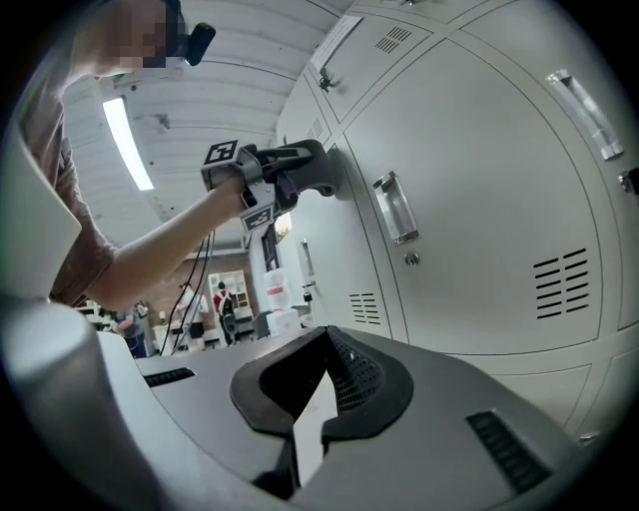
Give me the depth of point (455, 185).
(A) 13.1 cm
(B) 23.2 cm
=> (A)
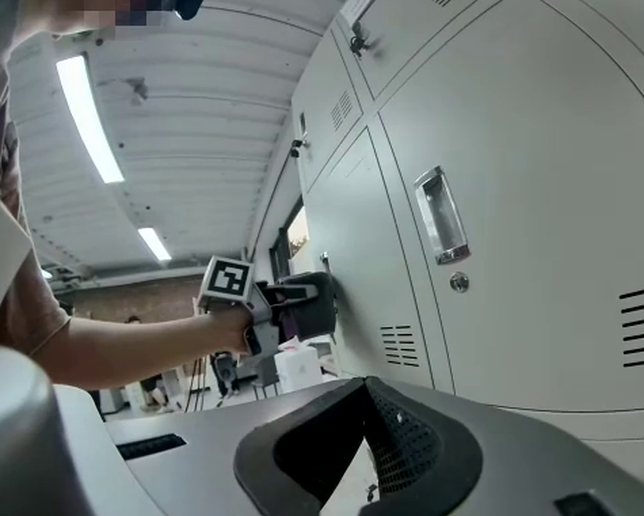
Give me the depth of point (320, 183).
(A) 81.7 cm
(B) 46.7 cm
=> (B)
